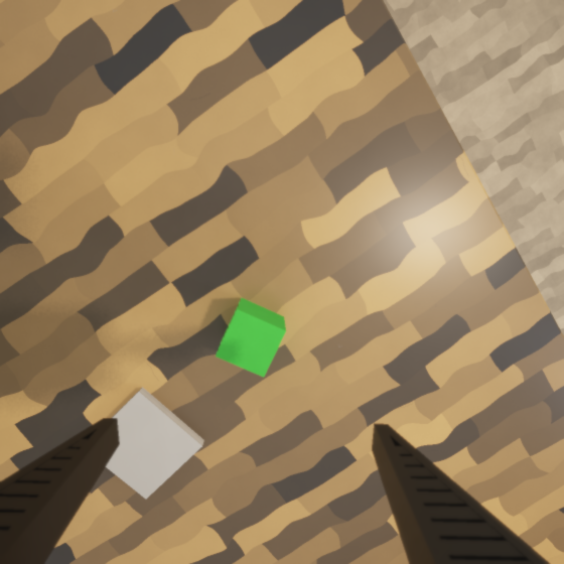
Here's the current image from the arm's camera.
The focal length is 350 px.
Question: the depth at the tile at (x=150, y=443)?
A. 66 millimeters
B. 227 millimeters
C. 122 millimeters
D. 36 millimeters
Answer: B

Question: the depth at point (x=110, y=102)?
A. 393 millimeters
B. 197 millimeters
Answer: B

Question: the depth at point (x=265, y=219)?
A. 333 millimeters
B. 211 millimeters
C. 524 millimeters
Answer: B

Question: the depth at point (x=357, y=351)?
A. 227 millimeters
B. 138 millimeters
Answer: A

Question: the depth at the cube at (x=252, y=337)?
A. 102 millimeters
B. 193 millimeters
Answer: B

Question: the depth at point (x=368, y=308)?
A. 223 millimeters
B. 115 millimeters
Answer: A

